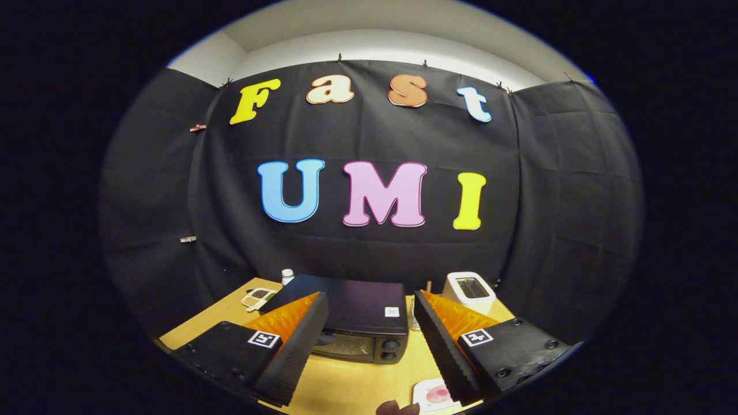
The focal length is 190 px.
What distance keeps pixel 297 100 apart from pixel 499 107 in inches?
45.45

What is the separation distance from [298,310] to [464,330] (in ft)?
0.344

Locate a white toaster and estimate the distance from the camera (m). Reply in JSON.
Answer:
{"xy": [470, 291], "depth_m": 0.476}

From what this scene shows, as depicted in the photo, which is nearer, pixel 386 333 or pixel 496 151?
pixel 386 333

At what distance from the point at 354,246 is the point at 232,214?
25.97 inches

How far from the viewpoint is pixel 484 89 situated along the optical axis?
0.751m

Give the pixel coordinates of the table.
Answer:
[357,386]

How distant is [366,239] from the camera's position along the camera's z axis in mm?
836

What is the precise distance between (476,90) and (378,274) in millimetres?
1318

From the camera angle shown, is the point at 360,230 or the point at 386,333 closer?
the point at 386,333

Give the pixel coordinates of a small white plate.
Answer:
(424,391)

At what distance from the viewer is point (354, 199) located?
0.814 meters

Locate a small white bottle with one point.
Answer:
[287, 276]

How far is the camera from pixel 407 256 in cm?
84.6

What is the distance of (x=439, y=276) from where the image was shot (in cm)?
86.4

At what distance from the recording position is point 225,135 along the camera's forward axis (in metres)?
0.744

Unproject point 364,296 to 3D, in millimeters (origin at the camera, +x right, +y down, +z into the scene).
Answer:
(-25, 229, 423)

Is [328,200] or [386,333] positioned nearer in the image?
[386,333]

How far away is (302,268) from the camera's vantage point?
85.0 centimetres

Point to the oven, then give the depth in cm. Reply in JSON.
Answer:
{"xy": [351, 323], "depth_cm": 31.1}

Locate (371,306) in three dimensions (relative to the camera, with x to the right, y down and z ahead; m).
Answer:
(-0.007, 0.236, 0.377)

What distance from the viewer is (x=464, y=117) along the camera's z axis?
0.780 meters
